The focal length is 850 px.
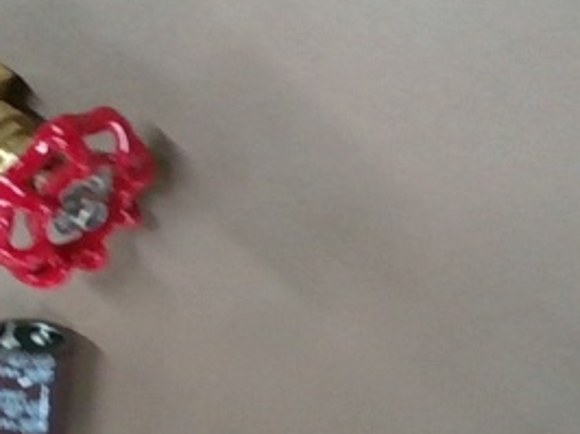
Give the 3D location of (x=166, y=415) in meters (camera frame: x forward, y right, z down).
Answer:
(0.258, -0.038, 0.061)

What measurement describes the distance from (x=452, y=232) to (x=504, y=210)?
15mm

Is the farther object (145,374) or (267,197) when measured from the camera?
(145,374)

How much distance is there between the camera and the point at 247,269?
9.55 inches

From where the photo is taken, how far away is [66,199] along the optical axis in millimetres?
213

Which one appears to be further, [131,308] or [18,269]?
[131,308]

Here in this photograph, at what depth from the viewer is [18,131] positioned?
228 mm

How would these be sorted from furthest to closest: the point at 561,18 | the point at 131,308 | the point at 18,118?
1. the point at 131,308
2. the point at 18,118
3. the point at 561,18

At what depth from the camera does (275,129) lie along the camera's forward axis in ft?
0.762

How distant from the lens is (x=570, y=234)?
8.64 inches

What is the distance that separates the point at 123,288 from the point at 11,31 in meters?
0.083

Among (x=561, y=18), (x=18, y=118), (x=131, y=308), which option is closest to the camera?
(x=561, y=18)

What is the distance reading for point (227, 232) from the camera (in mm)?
241

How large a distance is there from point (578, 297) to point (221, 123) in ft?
0.348

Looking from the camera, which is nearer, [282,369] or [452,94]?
[452,94]

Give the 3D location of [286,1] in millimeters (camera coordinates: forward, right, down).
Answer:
(224, -1, -57)

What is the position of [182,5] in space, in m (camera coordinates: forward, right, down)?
(0.231, -0.030, -0.058)

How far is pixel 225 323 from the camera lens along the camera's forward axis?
247mm

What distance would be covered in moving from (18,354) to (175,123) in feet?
0.263

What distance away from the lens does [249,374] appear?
9.80 inches

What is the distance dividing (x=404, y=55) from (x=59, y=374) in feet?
0.438

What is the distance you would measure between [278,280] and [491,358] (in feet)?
0.204

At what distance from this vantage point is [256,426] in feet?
0.826
